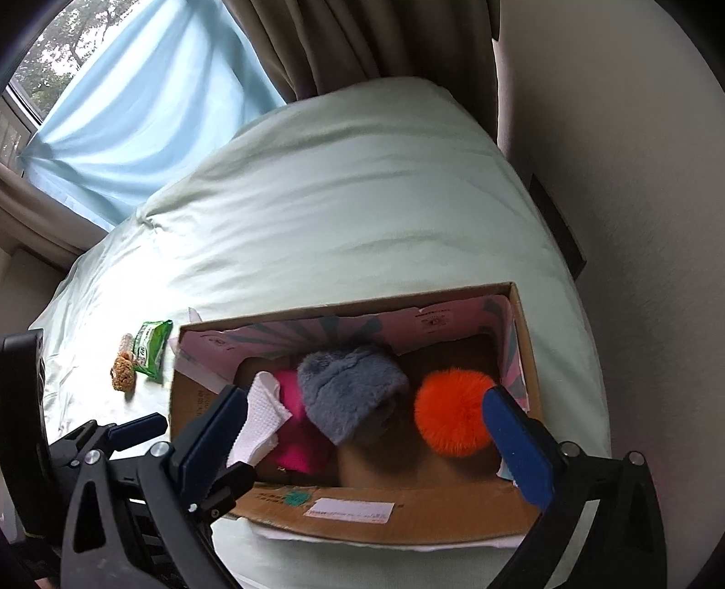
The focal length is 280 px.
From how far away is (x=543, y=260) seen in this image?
26.2 centimetres

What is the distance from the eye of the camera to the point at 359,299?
0.311 metres

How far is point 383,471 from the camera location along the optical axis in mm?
224

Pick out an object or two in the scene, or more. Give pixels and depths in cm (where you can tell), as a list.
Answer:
- white paper towel (257, 422): 21.8 cm
- cardboard box (407, 513): 15.4 cm
- orange pompom (453, 413): 18.4 cm
- green packet (152, 349): 36.2 cm
- wall (636, 180)
- brown granola-like bar (122, 370)

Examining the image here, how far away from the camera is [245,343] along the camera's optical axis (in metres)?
0.261

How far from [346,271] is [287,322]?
12.7cm

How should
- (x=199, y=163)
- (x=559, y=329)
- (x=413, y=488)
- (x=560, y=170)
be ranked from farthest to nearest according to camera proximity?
(x=199, y=163)
(x=560, y=170)
(x=559, y=329)
(x=413, y=488)

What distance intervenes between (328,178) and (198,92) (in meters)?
0.675

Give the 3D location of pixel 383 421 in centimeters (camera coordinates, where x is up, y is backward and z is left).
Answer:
(-9.6, -19.8, -1.6)

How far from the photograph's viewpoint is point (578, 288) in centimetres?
45.9

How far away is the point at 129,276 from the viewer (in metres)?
0.532

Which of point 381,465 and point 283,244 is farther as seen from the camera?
point 283,244

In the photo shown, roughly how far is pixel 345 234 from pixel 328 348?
171 mm

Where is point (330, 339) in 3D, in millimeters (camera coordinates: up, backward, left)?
(-39, -242, 28)

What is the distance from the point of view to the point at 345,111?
449 millimetres

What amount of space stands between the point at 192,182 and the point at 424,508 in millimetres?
709

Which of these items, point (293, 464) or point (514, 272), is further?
point (514, 272)

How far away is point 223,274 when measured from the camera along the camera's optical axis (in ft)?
1.315
